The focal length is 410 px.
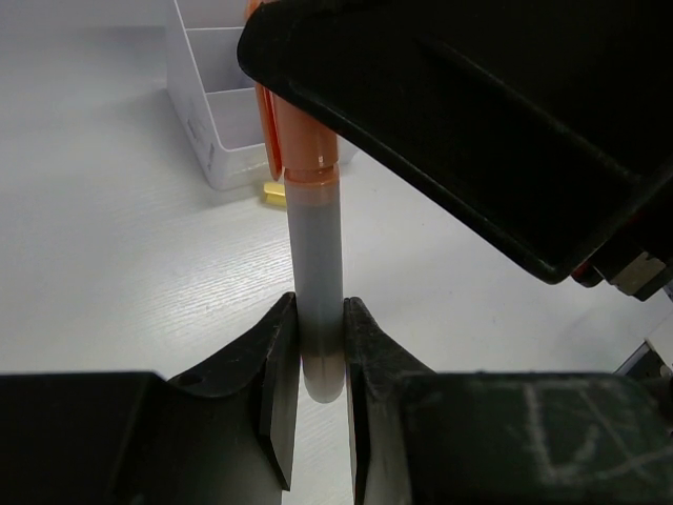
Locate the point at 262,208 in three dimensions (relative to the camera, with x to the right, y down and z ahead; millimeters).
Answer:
(-80, -52, 430)

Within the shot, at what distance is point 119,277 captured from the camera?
1.142ft

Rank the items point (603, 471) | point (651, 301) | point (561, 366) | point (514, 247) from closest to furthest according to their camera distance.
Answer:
point (603, 471) < point (514, 247) < point (561, 366) < point (651, 301)

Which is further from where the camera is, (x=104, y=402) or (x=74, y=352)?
(x=74, y=352)

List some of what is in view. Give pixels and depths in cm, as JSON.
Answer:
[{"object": "tabletop", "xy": [117, 274], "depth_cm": 34.8}, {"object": "white-barrelled pen", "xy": [317, 264], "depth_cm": 10.7}]

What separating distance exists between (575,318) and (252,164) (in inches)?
18.35

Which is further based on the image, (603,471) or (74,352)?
(74,352)

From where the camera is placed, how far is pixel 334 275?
0.111m

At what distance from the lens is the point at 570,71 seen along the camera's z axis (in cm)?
6.9

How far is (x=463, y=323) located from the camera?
1.557 ft

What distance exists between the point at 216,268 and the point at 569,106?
353 mm

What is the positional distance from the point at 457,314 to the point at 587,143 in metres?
0.425

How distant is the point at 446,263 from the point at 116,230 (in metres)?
0.357

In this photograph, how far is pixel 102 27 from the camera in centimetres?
43.9

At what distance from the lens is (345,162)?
0.497 m

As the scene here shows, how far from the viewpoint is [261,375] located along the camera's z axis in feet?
0.257

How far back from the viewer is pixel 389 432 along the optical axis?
3.1 centimetres

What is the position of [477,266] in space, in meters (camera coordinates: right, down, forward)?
(0.175, 0.010, 0.521)
